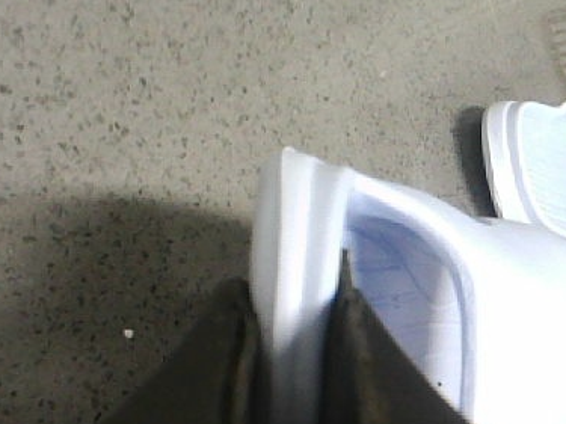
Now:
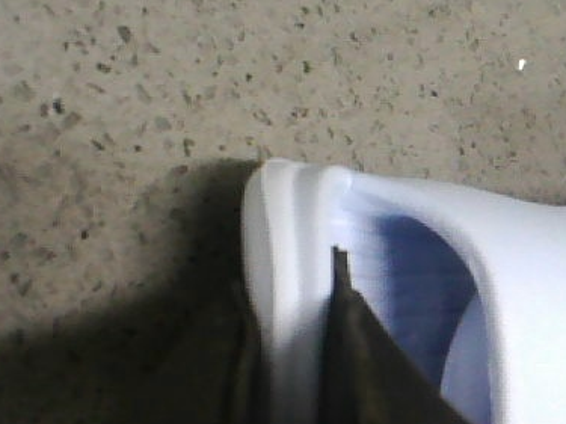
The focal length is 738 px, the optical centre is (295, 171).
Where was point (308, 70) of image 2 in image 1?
[246, 91]
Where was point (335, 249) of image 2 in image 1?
moved
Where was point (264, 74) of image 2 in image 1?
[221, 97]
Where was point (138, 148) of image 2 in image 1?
[160, 145]
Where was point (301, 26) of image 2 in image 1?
[238, 65]
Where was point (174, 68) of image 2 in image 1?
[171, 99]
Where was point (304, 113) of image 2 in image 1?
[247, 118]
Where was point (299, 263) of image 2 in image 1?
moved
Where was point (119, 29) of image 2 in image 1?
[140, 80]
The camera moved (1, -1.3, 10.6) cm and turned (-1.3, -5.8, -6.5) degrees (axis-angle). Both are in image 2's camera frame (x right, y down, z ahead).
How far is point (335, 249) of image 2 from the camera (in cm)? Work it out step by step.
Match in image 1: it moved, so can't triangulate
Depth: about 12.9 cm
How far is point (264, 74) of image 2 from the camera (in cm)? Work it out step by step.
Match in image 1: (221, 97)
Lens distortion: small
With the camera's turn undone = (221, 97) rotated by (1.3, 5.8, 6.5) degrees = (305, 77)
Shift in x = 305 - 264 = 41 px
Pixels from centre = 305 - 295 = 10 px
Depth = (focal length * move right - pixels from centre * move ahead) / shift = (738 * 1 - 10 * 10.6) / 41 = (738 - 106) / 41 = 632 / 41 = 15.4 cm
